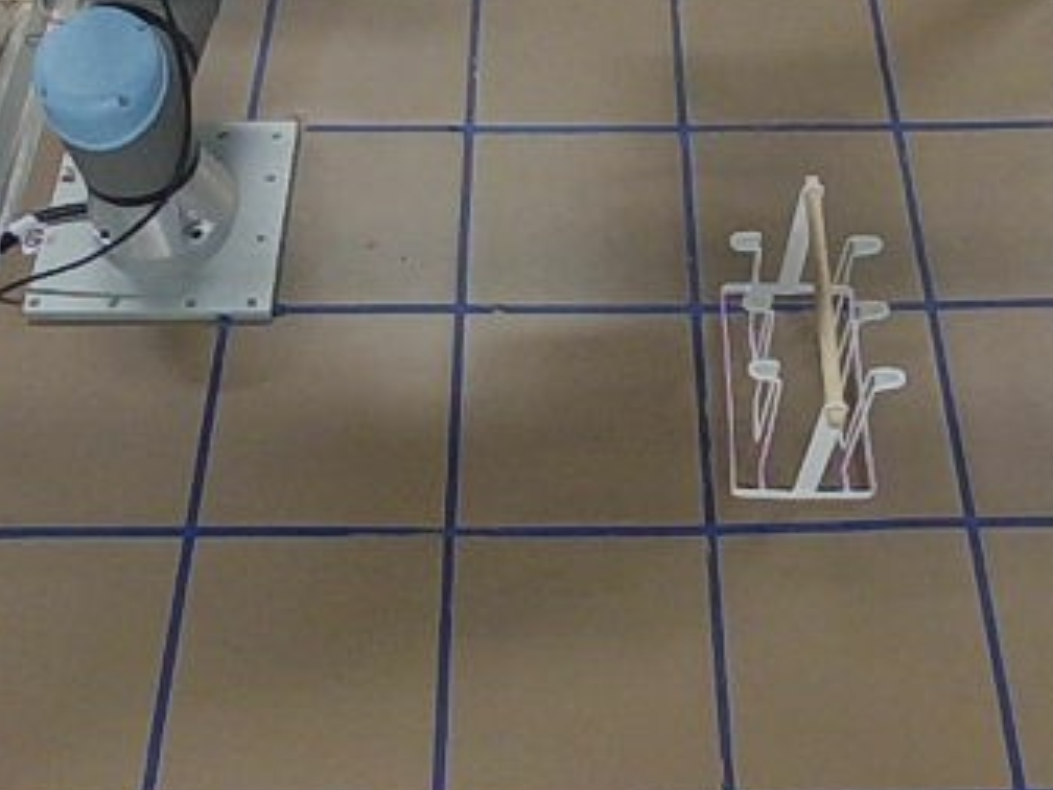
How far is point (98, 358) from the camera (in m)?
1.152
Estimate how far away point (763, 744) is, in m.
0.966
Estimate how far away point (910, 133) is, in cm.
128.7
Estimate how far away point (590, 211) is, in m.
1.240
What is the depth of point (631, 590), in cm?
103.3
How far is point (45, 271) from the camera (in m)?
1.185
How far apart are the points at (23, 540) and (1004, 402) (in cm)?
93.1
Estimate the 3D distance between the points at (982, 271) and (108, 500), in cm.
89.5
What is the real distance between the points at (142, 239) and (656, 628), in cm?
63.4
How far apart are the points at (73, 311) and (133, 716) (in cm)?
42.6
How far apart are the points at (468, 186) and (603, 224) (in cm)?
15.5
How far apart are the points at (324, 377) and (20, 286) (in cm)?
33.7
